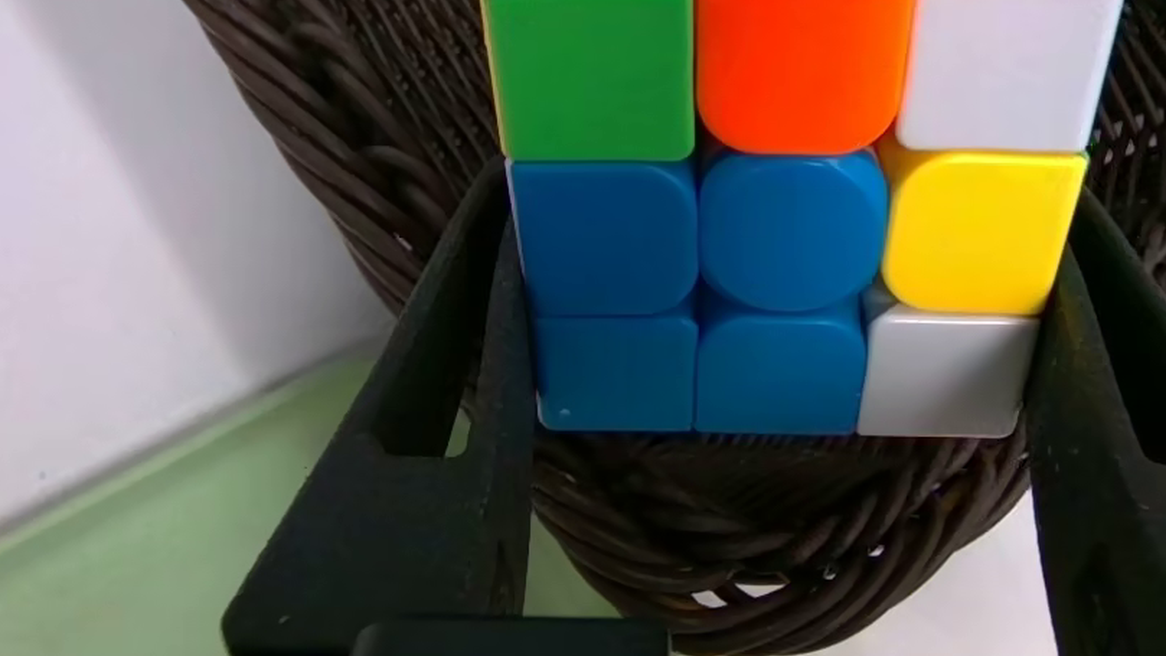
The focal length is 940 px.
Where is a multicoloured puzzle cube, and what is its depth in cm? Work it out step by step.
Location: (800, 13)
Edges: (501, 128), (1087, 139)
Apparent span = sqrt((1087 - 501)^2 + (139 - 128)^2) = 586 px
Physical span: about 6.0 cm
Distance from the camera = focal length * physical span / apparent span = 940 * 6.0 / 586 = 9.6 cm
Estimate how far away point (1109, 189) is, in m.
0.221
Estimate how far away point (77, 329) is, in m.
0.199
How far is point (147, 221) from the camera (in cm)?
21.3
